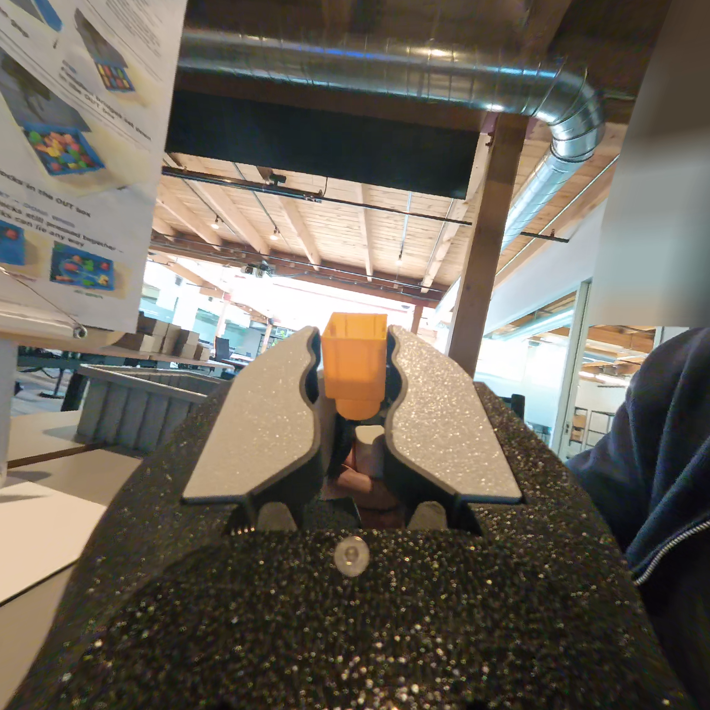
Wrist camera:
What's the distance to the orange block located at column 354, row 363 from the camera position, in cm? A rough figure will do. 12
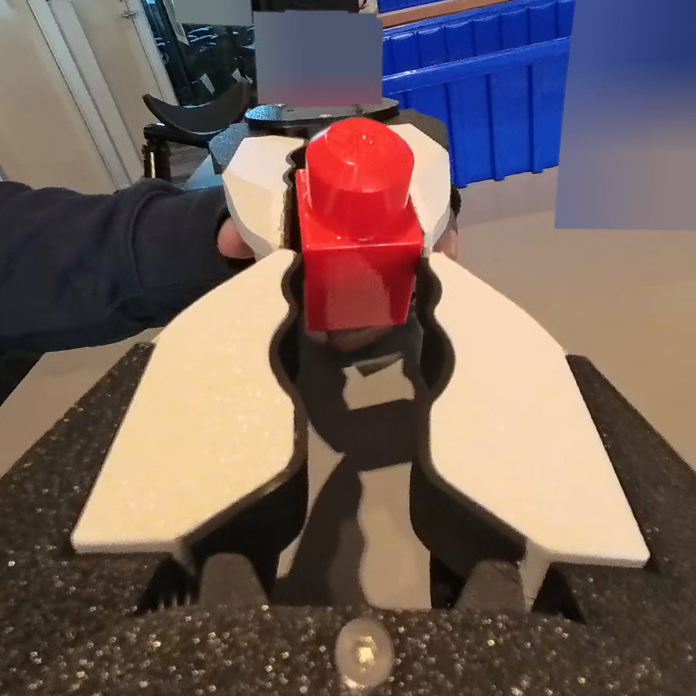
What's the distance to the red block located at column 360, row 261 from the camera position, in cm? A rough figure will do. 13
